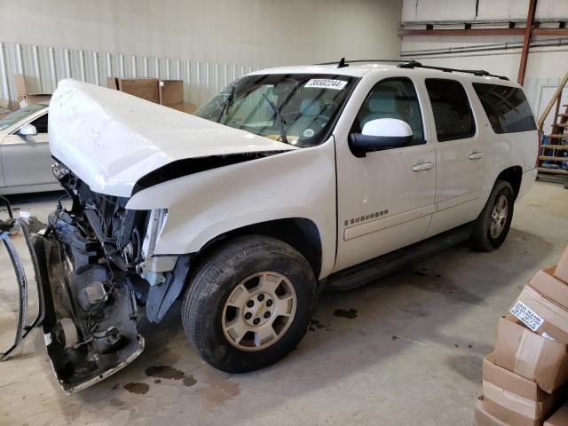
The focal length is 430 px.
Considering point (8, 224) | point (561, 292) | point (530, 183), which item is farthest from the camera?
point (530, 183)

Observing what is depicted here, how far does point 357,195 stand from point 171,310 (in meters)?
1.58

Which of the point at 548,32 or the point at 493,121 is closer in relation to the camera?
the point at 493,121

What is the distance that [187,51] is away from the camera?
9.38m

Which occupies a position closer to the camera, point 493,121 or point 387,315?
point 387,315

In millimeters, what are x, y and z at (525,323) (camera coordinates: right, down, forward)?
(1029, 470, 1824)

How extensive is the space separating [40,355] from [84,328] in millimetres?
432

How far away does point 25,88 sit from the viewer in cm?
745

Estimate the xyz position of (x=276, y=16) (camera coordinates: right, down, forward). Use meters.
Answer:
(-0.19, -4.94, 10.78)

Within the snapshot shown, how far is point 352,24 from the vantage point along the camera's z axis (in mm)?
12617

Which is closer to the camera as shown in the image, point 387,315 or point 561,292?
point 561,292

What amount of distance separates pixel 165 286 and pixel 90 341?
1.91 feet

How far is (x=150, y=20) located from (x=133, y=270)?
8.05 metres

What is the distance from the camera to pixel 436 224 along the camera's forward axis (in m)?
3.48

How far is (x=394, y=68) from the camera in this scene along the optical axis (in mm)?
3033

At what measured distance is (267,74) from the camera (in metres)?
3.42

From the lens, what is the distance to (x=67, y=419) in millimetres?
2080

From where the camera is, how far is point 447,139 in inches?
131

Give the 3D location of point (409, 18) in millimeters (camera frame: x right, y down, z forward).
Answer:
(3981, -6176, 13594)

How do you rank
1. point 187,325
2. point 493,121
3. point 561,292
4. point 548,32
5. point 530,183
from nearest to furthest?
point 561,292 < point 187,325 < point 493,121 < point 530,183 < point 548,32

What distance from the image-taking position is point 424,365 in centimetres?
258

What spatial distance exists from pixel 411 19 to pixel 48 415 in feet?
47.4

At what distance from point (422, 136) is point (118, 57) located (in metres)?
7.30
